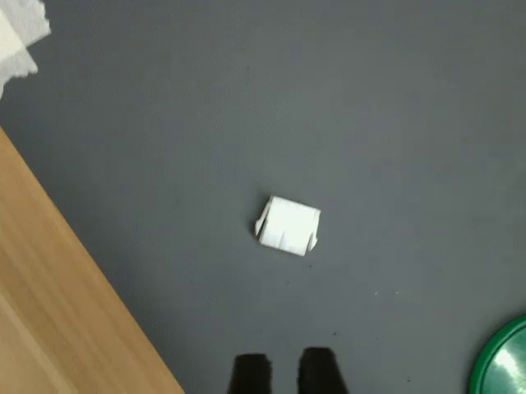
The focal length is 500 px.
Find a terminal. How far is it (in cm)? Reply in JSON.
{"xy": [287, 226], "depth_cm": 24.6}
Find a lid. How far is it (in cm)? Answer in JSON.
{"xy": [505, 365], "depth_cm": 27.7}
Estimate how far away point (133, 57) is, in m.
0.242
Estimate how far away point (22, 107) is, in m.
0.235
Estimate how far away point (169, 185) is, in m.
0.247
